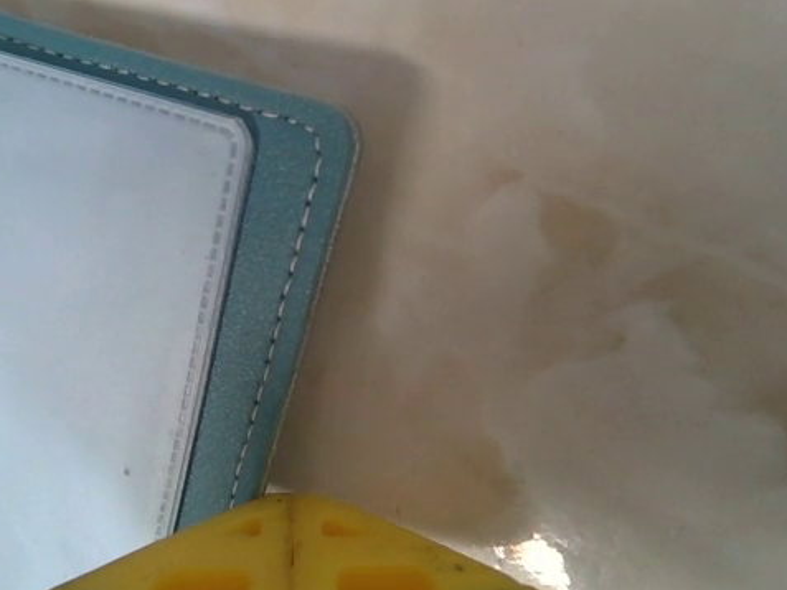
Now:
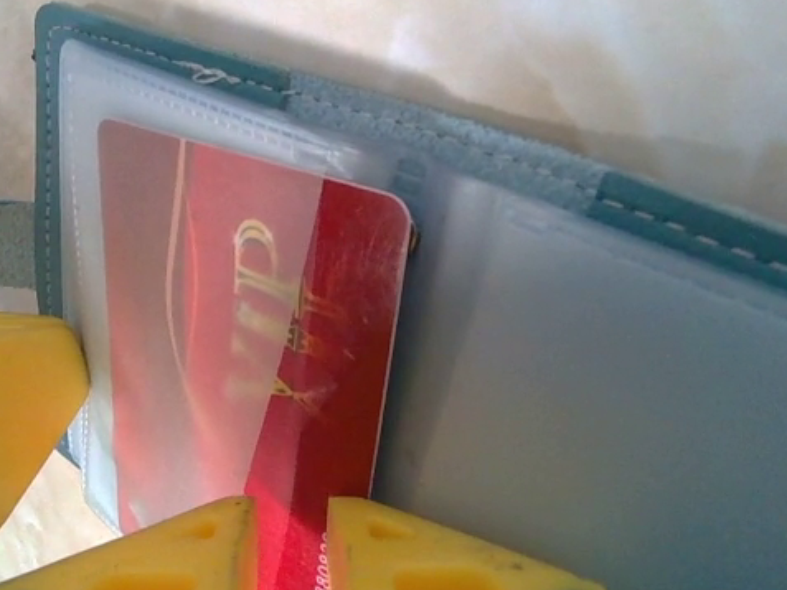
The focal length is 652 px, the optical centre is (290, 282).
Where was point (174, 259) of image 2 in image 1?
out of view
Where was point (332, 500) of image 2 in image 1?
on the gripper
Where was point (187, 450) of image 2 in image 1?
out of view
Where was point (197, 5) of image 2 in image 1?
out of view
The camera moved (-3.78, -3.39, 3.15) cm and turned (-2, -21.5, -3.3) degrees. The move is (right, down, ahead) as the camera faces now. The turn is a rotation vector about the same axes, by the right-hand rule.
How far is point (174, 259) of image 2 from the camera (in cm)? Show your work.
Match in image 1: out of view, so can't triangulate
Estimated depth ~ 9.9 cm
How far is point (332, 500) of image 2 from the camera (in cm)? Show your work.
Match in image 1: it moves with the camera, so can't triangulate
Estimated depth ~ 8.8 cm
